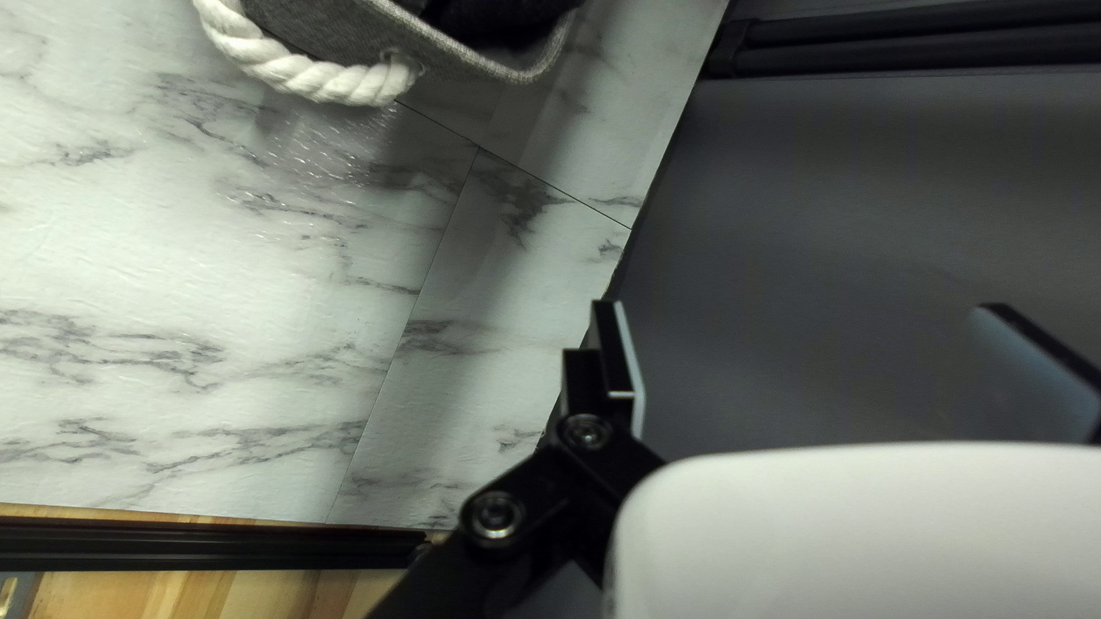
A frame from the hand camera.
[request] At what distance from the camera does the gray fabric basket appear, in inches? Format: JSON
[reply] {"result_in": 9.6}
